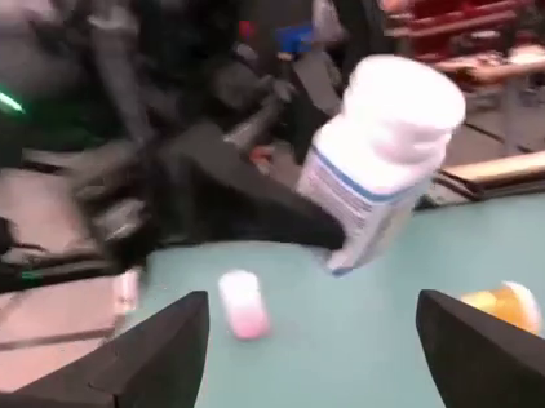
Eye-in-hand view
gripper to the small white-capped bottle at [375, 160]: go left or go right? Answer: Right.
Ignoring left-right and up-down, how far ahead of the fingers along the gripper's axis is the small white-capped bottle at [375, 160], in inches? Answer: 2.3 inches.
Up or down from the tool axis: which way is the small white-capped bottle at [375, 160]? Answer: Up.
